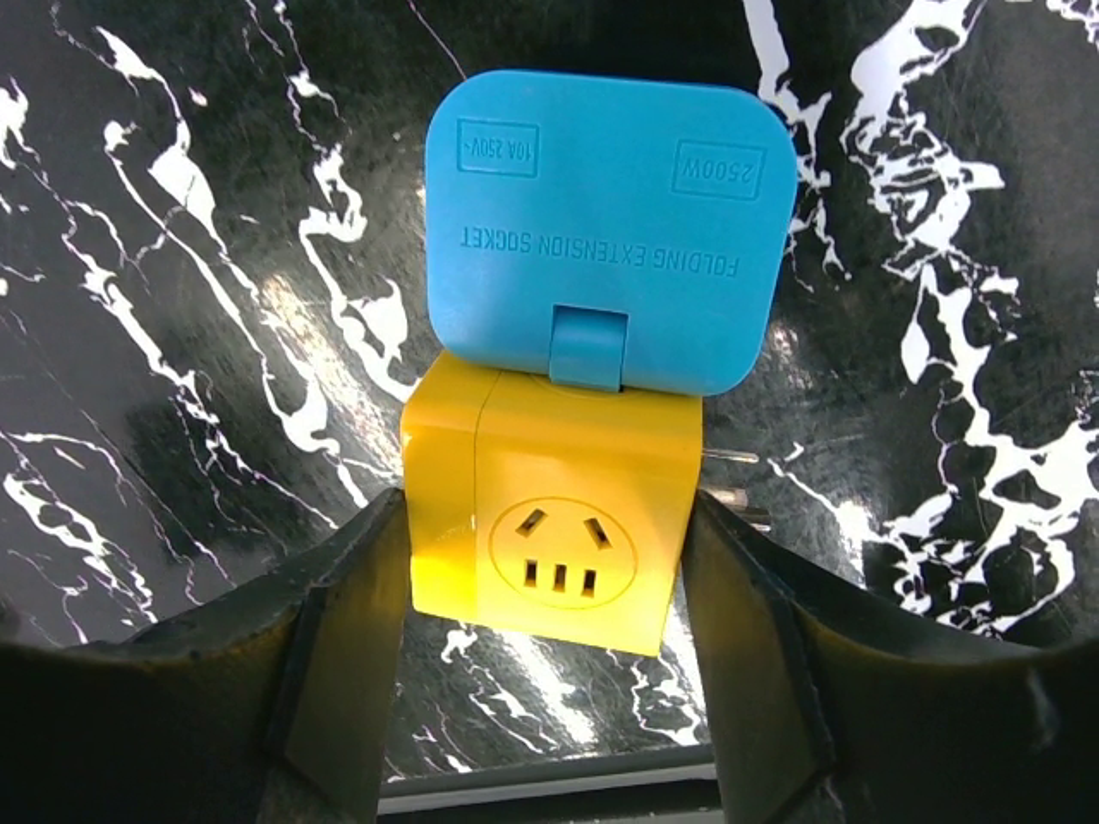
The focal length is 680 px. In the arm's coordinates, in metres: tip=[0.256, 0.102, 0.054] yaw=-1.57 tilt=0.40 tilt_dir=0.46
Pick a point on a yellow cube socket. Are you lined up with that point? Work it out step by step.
Yellow cube socket: at (552, 493)
Going straight down, the gripper lands at: (548, 506)
Gap right in the picture ≈ 0.004 m
Gap up in the picture ≈ 0.014 m
Picture right, in the arm's axes = (cos(yaw), sin(yaw)) = (cos(-1.57), sin(-1.57)) = (0.001, -1.000)
Picture up, in the arm's axes = (-sin(yaw), cos(yaw)) = (1.000, 0.001)
Move = gap right * picture right + gap up * picture up = 0.004 * (0.001, -1.000) + 0.014 * (1.000, 0.001) = (0.014, -0.004) m
Goal = tip + move = (0.256, 0.102) + (0.014, -0.004) = (0.270, 0.098) m
Distance to move = sqrt(0.014^2 + (-0.004)^2) = 0.015 m
Lined up (within 0.02 m)? 0.015 < 0.02, so yes
